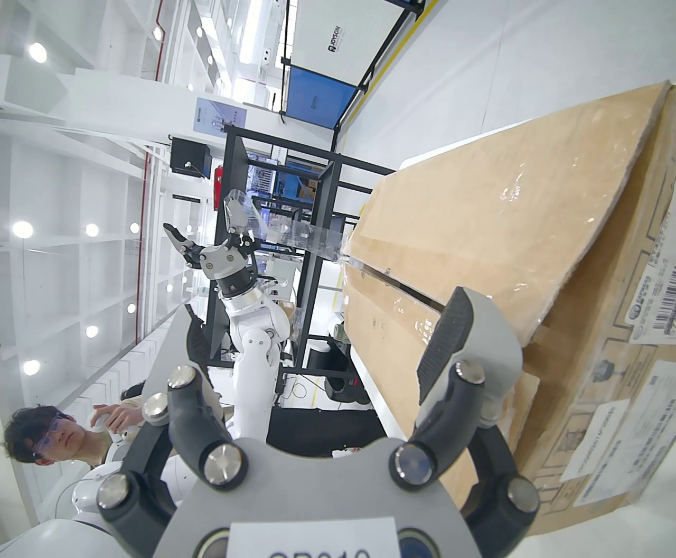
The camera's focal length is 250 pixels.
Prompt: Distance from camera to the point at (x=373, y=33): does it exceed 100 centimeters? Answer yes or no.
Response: yes

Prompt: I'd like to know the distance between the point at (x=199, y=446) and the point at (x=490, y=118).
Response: 157.4 centimeters

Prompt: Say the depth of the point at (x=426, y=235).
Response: 20.1 centimeters

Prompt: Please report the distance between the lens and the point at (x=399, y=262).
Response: 22.8 centimeters

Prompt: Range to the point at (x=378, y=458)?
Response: 6.0 centimeters

